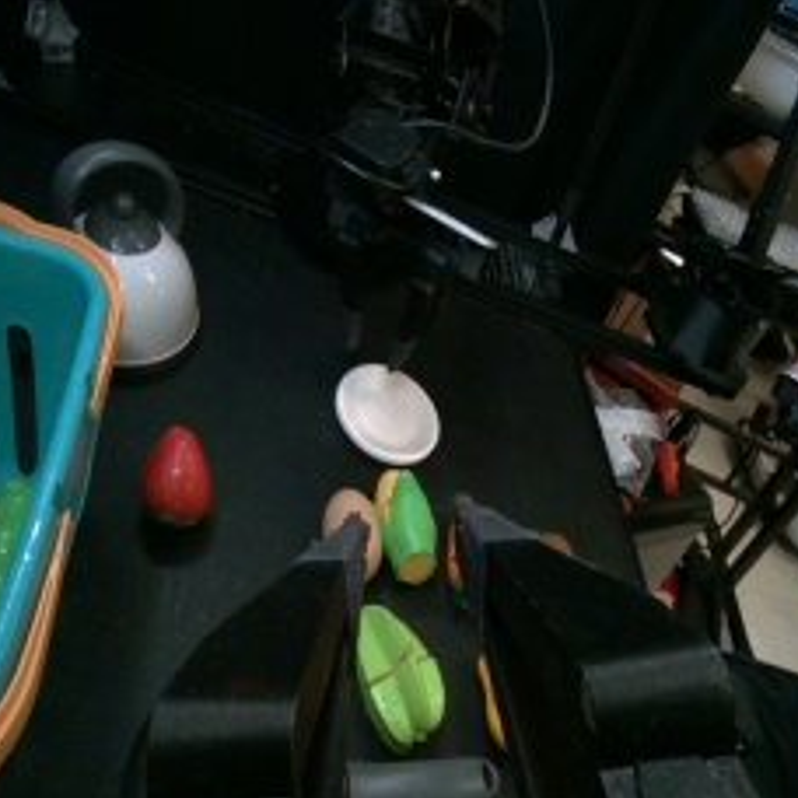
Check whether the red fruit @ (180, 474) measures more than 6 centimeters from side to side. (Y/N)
N
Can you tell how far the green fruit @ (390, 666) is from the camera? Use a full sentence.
Along the camera's viewing axis, the green fruit @ (390, 666) is 33.6 centimeters out.
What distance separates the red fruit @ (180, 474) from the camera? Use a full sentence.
The red fruit @ (180, 474) is at a depth of 35.8 centimeters.
